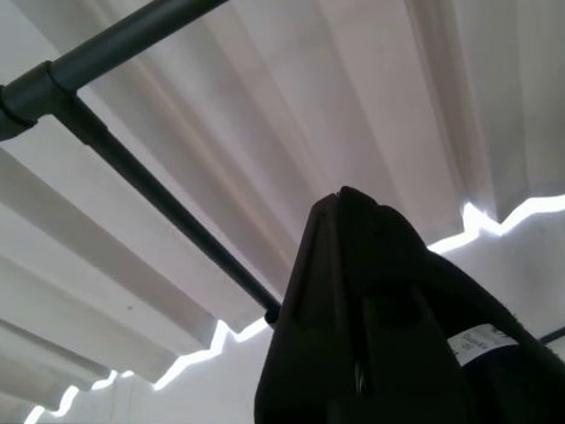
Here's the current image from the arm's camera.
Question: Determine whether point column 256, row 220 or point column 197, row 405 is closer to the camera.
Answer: point column 256, row 220

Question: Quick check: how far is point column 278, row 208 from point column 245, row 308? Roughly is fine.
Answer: 43 cm

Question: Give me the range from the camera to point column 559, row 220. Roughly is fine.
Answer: 112 cm

